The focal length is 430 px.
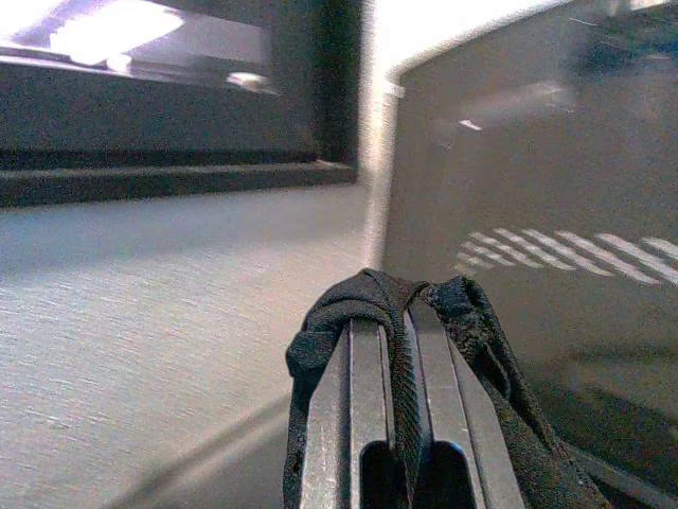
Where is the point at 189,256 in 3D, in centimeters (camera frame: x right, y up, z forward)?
(-14.6, -0.6, 41.5)

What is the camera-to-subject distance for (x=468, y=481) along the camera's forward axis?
0.062 m

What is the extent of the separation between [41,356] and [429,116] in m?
0.361

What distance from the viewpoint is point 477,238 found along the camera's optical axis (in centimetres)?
29.8

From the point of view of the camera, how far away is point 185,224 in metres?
0.407

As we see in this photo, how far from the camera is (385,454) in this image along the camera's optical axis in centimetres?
6.7

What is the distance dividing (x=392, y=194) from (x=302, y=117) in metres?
0.213

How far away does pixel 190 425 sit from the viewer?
452 millimetres

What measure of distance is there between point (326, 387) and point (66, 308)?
0.352 m

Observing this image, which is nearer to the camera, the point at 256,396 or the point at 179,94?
the point at 179,94

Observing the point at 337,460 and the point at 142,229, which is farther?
the point at 142,229

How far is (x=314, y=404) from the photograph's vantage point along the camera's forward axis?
2.92 inches

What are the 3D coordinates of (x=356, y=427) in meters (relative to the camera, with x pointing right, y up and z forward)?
(0.003, -0.028, 0.069)

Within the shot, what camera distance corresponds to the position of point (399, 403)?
7.9cm

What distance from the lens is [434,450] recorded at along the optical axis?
0.222ft

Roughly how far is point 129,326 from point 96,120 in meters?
0.180

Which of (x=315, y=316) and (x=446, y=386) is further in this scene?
(x=315, y=316)

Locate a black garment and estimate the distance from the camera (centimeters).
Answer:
(466, 317), 11.0 centimeters
